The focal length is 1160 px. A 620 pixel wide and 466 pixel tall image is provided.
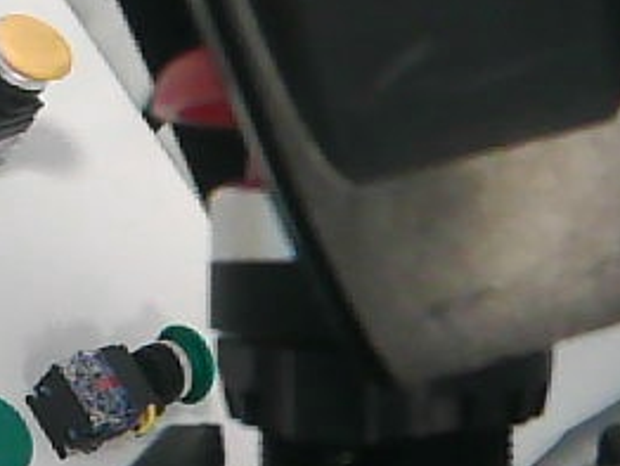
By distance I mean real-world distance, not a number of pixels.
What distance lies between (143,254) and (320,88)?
558 mm

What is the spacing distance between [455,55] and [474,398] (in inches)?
1.29

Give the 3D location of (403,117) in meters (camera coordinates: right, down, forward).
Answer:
(0.006, -0.007, 0.073)

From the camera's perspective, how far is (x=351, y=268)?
0.245 ft

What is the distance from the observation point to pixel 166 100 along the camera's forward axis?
0.334 feet

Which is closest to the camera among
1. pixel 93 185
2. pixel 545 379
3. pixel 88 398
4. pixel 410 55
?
pixel 410 55

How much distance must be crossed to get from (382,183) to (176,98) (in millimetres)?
32

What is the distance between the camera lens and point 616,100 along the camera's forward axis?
75mm

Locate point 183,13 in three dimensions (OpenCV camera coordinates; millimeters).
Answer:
(-12, -21, 114)

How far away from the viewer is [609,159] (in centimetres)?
7.6

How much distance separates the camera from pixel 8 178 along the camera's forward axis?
0.60 metres

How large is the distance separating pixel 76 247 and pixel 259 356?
0.52 m

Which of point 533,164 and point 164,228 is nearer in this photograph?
point 533,164

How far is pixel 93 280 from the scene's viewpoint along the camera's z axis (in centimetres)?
59.0

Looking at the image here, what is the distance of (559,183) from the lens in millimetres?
75

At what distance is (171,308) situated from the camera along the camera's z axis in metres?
0.61

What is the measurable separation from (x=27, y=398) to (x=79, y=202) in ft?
0.43

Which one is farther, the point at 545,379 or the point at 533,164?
the point at 545,379

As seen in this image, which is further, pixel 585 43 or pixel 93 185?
pixel 93 185

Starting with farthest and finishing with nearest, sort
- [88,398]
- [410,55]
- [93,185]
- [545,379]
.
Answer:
1. [93,185]
2. [88,398]
3. [545,379]
4. [410,55]

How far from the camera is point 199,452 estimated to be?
113 millimetres

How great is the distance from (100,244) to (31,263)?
4.5cm

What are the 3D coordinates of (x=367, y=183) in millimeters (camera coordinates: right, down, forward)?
(4, -3, 74)
